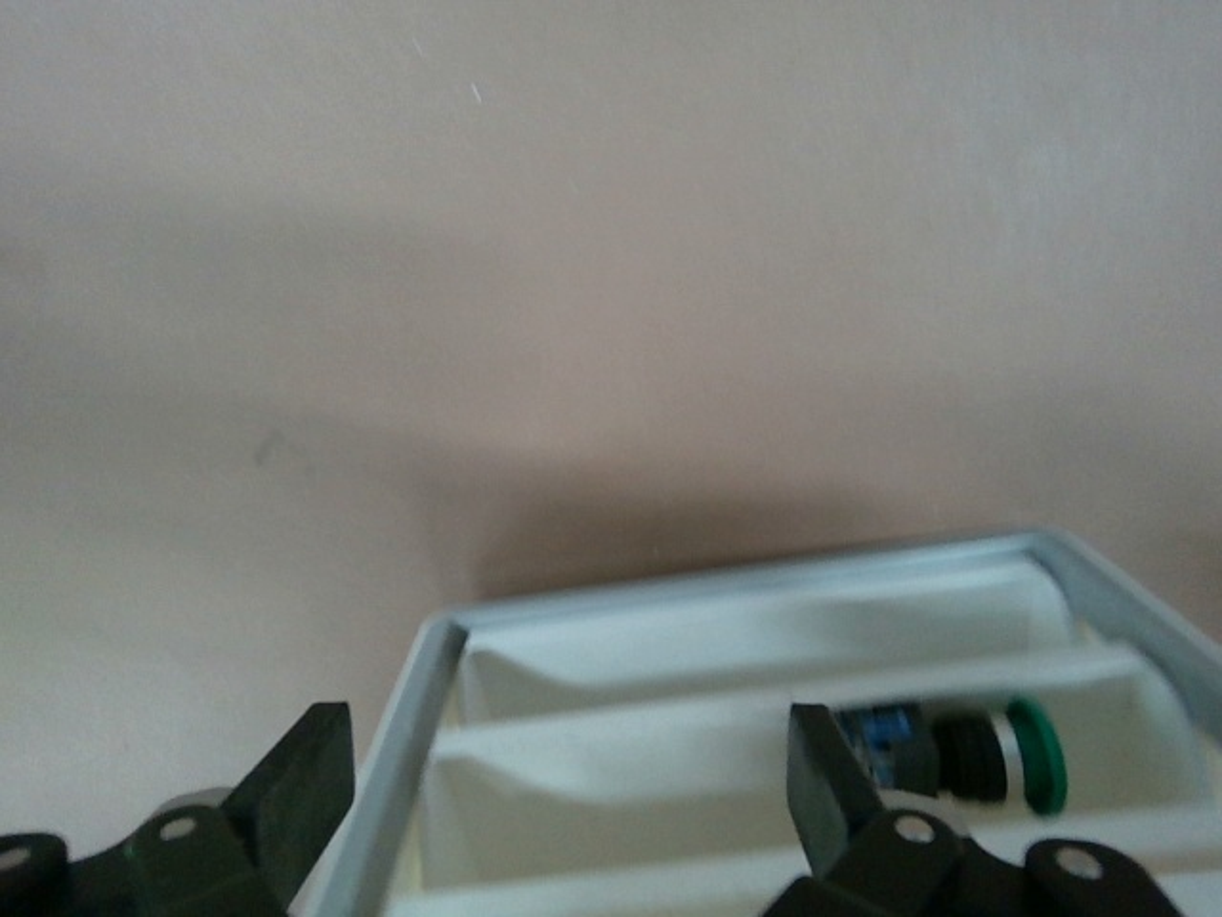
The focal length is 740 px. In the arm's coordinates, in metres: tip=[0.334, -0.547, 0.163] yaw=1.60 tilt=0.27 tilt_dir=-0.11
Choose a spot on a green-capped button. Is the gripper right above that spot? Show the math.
Green-capped button: at (993, 751)
Spot straight below the gripper: (606, 474)
Error right in the image ≈ 0.127 m
Error up in the image ≈ -0.055 m
Image right, in the arm's axes = (cos(yaw), sin(yaw)) = (cos(1.60), sin(1.60)) = (-0.029, 1.000)
Image up, in the arm's axes = (-sin(yaw), cos(yaw)) = (-1.000, -0.029)
Move = error right × image right + error up × image up = 0.127 × (-0.029, 1.000) + (-0.055) × (-1.000, -0.029) = (0.051, 0.129) m
Target = tip + move = (0.334, -0.547) + (0.051, 0.129) = (0.385, -0.418) m
Length of the move = √(0.051² + 0.129²) = 0.139 m
Lined up (within 0.02 m)? 0.139 ≥ 0.02, so no
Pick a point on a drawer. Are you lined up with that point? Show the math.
Drawer: at (764, 671)
Spot straight below the gripper: (606, 474)
Error right in the image ≈ 0.069 m
Error up in the image ≈ -0.083 m
Image right, in the arm's axes = (cos(yaw), sin(yaw)) = (cos(1.60), sin(1.60)) = (-0.029, 1.000)
Image up, in the arm's axes = (-sin(yaw), cos(yaw)) = (-1.000, -0.029)
Move = error right × image right + error up × image up = 0.069 × (-0.029, 1.000) + (-0.083) × (-1.000, -0.029) = (0.081, 0.071) m
Target = tip + move = (0.334, -0.547) + (0.081, 0.071) = (0.415, -0.476) m
Length of the move = √(0.081² + 0.071²) = 0.108 m
Lined up (within 0.02 m)? 0.108 ≥ 0.02, so no
